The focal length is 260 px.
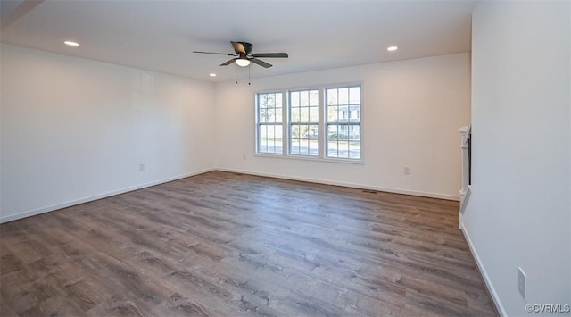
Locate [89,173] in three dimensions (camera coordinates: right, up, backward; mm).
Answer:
(-3434, -266, -4555)

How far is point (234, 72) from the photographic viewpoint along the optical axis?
5.78 metres

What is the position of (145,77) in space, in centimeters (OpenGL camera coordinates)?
(-289, 168, -538)

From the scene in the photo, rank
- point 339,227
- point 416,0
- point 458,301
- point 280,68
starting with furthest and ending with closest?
1. point 280,68
2. point 339,227
3. point 416,0
4. point 458,301

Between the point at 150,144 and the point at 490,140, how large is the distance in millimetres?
5771

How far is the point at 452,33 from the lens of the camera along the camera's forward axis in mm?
3340

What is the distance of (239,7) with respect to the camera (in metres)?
2.62

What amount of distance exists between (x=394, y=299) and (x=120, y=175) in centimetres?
514

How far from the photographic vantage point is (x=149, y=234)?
311 cm

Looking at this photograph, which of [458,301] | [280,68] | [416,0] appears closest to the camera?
[458,301]

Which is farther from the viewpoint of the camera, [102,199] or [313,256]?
[102,199]

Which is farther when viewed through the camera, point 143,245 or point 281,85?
point 281,85

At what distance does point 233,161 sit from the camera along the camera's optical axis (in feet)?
23.1

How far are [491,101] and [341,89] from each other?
11.6 ft

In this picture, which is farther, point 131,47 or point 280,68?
point 280,68

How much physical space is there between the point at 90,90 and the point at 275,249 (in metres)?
4.28

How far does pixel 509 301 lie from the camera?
1.59m

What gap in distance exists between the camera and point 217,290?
2.05 meters

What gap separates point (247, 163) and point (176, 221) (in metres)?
3.42

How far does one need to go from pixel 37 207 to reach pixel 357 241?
4.65 m

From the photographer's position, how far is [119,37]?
342cm

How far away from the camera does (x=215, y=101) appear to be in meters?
7.16

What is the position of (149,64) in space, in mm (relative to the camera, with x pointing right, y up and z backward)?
(-2584, 1779, -4934)
